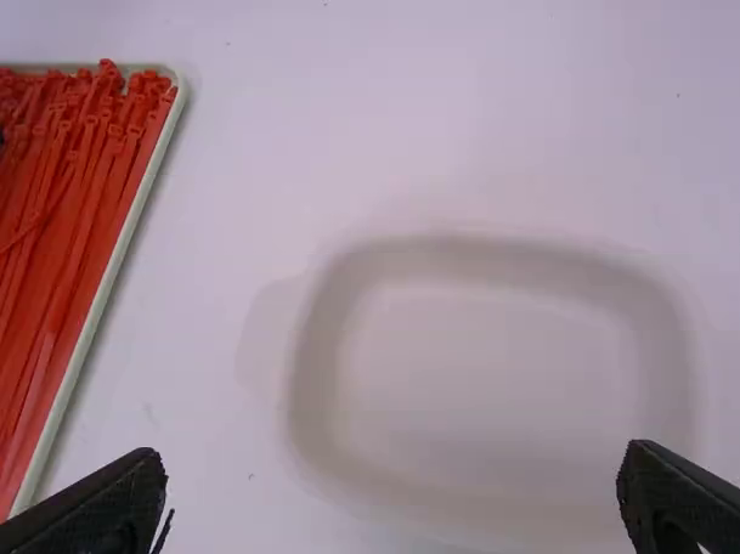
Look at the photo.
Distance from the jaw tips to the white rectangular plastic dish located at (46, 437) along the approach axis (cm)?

13.7 cm.

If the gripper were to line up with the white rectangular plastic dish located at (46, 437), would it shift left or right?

Left.

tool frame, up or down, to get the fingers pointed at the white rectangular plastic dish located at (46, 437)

Down.

